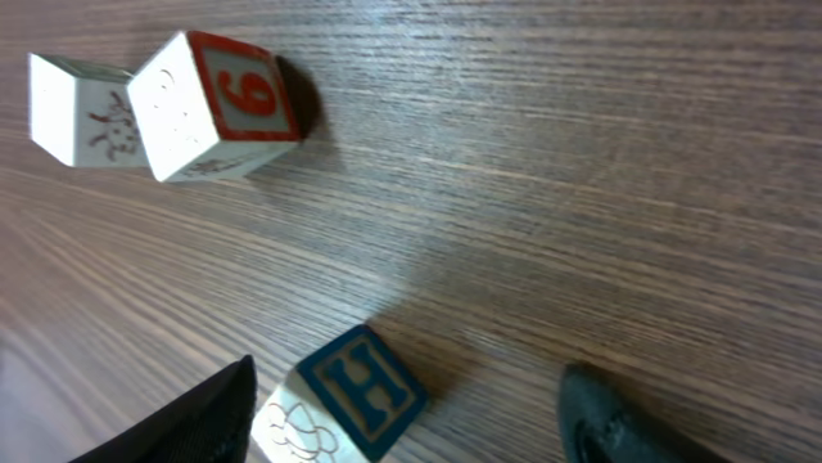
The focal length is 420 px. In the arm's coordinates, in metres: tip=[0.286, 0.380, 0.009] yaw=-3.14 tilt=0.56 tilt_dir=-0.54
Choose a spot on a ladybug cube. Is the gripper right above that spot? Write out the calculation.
Ladybug cube: at (207, 90)
Spot straight below the gripper: (441, 350)
Error right in the picture ≈ -0.051 m
Error up in the picture ≈ 0.067 m
Picture right, in the arm's axes = (cos(yaw), sin(yaw)) = (cos(-3.14), sin(-3.14)) = (-1.000, -0.002)
Picture up, in the arm's axes = (-sin(yaw), cos(yaw)) = (0.002, -1.000)
Move = error right · picture right + error up · picture up = -0.051 · (-1.000, -0.002) + 0.067 · (0.002, -1.000) = (0.051, -0.067) m
Goal = tip + move = (0.286, 0.380) + (0.051, -0.067) = (0.337, 0.313) m
Length of the move = √(0.051² + (-0.067)²) = 0.084 m
Lined up (within 0.02 m)? 0.084 ≥ 0.02, so no
